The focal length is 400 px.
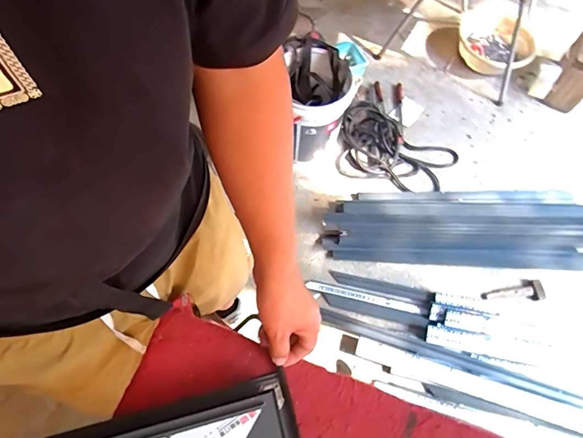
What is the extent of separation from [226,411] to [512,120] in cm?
196.5

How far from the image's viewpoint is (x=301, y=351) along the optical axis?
21.34 inches

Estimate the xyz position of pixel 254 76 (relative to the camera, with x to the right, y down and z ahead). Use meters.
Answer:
(-0.033, -0.131, 0.363)

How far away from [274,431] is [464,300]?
1.198 m

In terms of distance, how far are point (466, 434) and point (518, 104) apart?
185.4cm

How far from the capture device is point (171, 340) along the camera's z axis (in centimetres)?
56.1

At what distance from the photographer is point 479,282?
151.7 centimetres

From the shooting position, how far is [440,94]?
1953mm

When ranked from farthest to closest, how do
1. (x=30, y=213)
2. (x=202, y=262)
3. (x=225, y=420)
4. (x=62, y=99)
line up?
(x=202, y=262) → (x=225, y=420) → (x=30, y=213) → (x=62, y=99)

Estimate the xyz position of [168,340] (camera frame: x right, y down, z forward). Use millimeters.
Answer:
(-174, 171, 561)

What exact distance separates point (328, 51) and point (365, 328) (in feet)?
3.410

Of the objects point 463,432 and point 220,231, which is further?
point 220,231

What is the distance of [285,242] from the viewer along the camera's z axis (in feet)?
1.509

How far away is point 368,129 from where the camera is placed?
1766 millimetres

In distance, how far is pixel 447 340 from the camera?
4.463 ft

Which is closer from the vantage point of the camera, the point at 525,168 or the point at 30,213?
the point at 30,213

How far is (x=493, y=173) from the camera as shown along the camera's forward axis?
1.748 metres

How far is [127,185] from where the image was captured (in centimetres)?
29.8

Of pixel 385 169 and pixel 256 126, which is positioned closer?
pixel 256 126

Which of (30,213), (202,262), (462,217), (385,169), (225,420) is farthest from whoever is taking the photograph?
(385,169)

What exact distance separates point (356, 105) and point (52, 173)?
1.709 metres

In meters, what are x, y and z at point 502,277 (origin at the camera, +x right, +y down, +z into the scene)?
(0.811, 0.225, 1.525)

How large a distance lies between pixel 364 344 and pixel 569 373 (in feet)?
2.289
